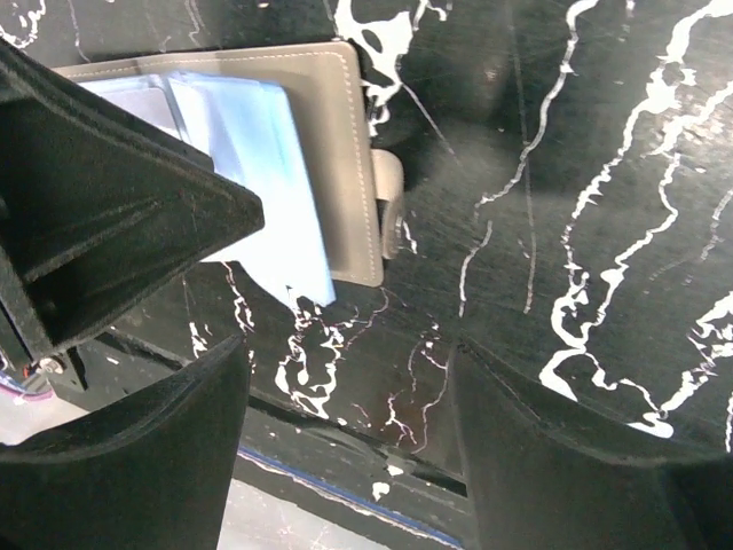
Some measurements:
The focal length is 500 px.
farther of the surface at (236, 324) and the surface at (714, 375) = the surface at (236, 324)
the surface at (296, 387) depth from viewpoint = 32.3 centimetres
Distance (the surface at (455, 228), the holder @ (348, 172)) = 5.0 centimetres
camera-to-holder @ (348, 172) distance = 20.2 centimetres
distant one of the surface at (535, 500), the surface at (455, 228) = the surface at (455, 228)
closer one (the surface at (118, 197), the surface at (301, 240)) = the surface at (118, 197)
